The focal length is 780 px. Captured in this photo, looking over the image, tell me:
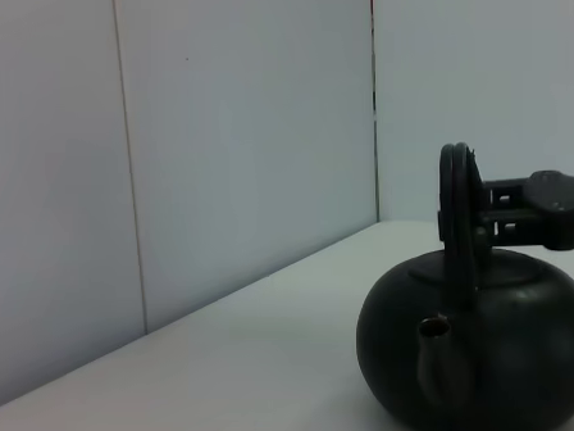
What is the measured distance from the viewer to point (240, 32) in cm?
71.1

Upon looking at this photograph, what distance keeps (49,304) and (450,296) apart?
0.983ft

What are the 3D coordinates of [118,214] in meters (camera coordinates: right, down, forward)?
(-0.130, 0.000, 0.607)

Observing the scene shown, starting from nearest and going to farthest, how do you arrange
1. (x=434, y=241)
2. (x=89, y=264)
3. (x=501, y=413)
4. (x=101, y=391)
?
(x=501, y=413), (x=101, y=391), (x=89, y=264), (x=434, y=241)

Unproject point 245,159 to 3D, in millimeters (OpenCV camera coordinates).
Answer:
(-39, -53, 735)

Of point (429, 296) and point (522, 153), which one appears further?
point (522, 153)

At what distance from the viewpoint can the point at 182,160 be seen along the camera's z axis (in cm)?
66.2

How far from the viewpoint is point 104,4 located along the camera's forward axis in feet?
1.893

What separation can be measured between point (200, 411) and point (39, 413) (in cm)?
10.4

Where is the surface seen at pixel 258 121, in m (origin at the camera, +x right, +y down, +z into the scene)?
(-0.028, -0.090, 0.745)

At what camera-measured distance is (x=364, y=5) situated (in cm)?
89.6

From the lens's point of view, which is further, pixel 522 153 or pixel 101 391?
pixel 522 153

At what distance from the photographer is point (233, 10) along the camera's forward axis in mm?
701

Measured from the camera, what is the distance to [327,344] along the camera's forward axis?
1.910 feet

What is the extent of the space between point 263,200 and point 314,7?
213 mm

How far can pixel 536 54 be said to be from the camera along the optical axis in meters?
0.831

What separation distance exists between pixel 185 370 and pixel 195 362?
0.014m

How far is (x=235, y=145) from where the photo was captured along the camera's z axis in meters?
0.720

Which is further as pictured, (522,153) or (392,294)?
(522,153)

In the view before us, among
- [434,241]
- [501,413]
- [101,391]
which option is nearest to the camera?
[501,413]

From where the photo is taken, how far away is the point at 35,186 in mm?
542

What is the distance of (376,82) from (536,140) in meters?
0.199

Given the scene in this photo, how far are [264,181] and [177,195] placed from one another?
4.97 inches
